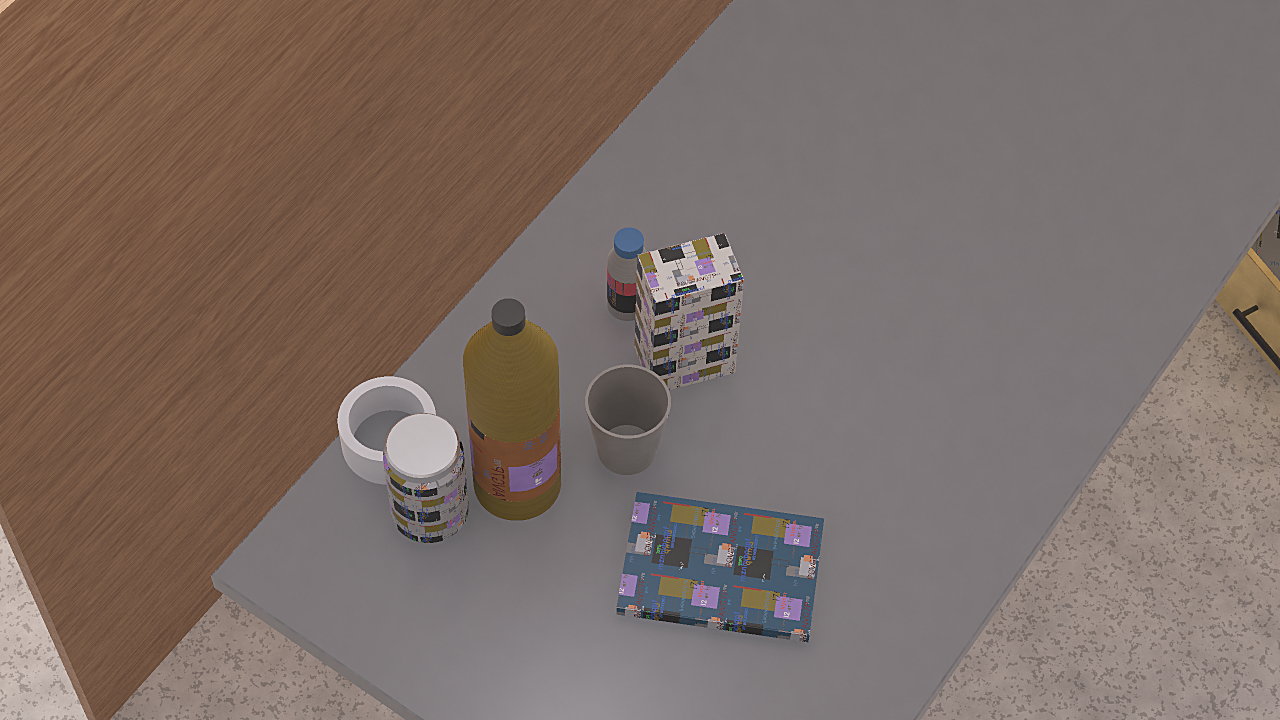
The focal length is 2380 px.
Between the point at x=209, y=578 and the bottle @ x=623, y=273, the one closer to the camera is the bottle @ x=623, y=273.
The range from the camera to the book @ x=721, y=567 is eight feet.
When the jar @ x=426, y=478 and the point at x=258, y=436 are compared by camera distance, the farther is the point at x=258, y=436.
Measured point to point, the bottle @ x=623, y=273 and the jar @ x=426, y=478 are one foot apart.
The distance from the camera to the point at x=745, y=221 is eight feet.
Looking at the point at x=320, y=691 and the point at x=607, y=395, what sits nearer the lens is the point at x=607, y=395.
